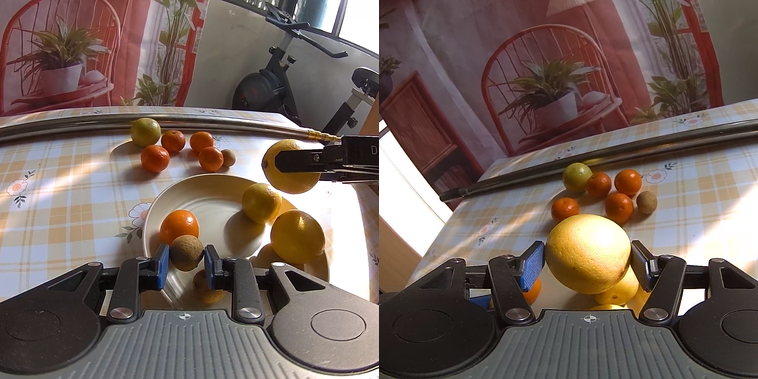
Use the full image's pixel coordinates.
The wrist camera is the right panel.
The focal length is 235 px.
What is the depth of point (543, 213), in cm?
37.6
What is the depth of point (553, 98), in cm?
69.9
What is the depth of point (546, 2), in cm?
53.2
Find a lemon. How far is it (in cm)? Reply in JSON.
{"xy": [588, 253], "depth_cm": 12.1}
